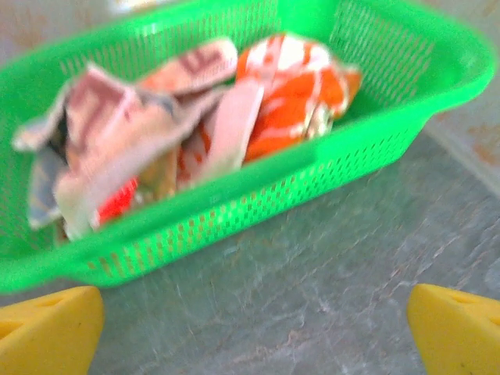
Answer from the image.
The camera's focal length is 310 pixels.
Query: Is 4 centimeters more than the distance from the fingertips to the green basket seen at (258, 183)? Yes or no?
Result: no
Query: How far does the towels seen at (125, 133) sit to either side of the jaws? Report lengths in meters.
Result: The TCP must translate sideways to align with the towels seen at (125, 133), by 0.085 meters to the left.
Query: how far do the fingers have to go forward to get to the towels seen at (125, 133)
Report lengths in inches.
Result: Along the gripper's pointing direction, the towels seen at (125, 133) lies ahead of the fingertips by 5.1 inches.
